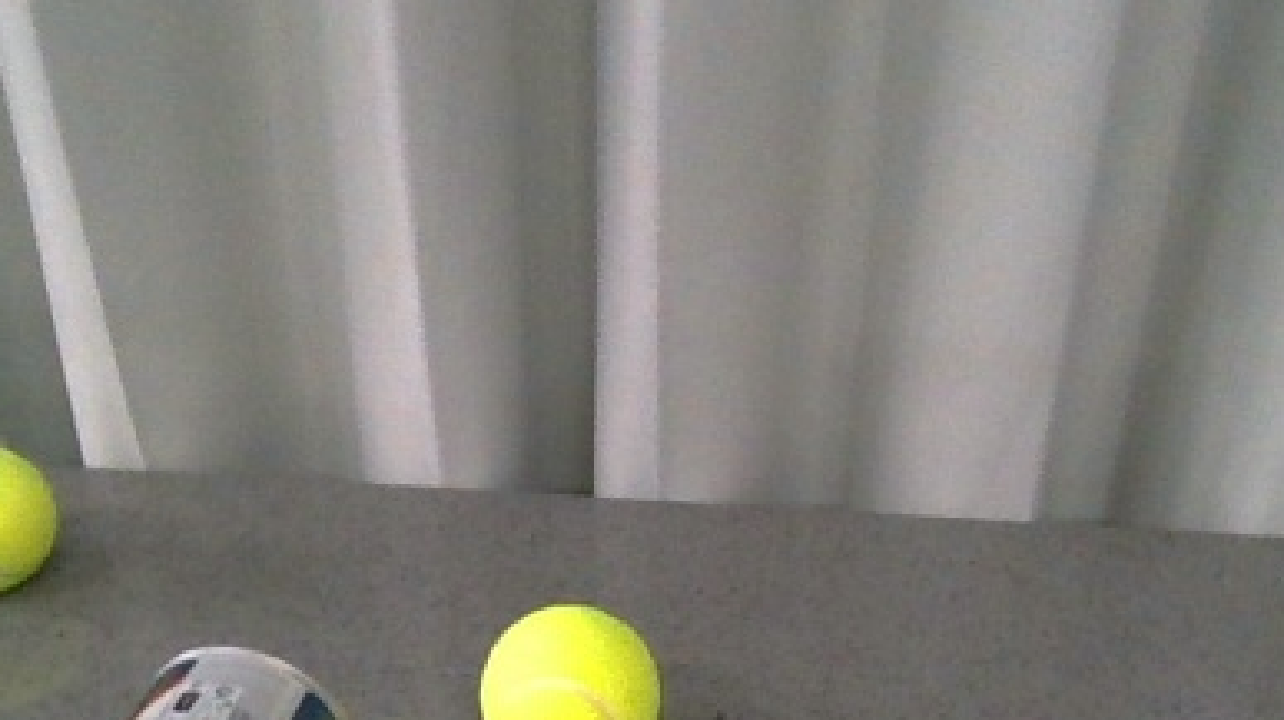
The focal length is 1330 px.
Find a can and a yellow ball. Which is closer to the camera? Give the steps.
Can: at (233, 718), depth ≈ 42.5 cm
Yellow ball: at (565, 678), depth ≈ 47.8 cm
Depths: 42.5 < 47.8
Closer to the camera: can
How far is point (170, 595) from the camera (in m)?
0.62
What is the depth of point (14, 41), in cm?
58.3
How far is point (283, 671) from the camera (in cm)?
45.0
